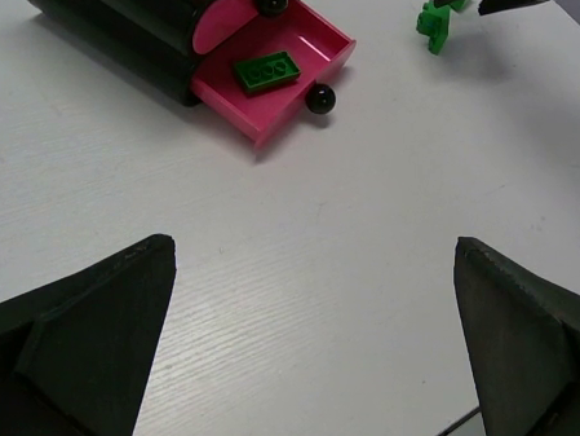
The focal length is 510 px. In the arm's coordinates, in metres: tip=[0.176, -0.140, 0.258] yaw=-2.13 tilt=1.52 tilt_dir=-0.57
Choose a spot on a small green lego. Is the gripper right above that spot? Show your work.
Small green lego: at (271, 71)
Going straight down, the gripper lands at: (220, 425)
Offset right in the image ≈ 0.005 m
Offset up in the image ≈ 0.323 m
Image right, in the arm's axes = (cos(yaw), sin(yaw)) = (cos(-2.13), sin(-2.13)) = (-0.531, -0.848)
Image up, in the arm's axes = (-sin(yaw), cos(yaw)) = (0.848, -0.531)
Move = offset right × image right + offset up × image up = 0.005 × (-0.531, -0.848) + 0.323 × (0.848, -0.531) = (0.271, -0.176) m
New position = tip + move = (0.176, -0.140) + (0.271, -0.176) = (0.447, -0.316) m
Length of the move = √(0.271² + (-0.176)²) = 0.323 m
Lined up (within 0.02 m)? 0.323 ≥ 0.02, so no
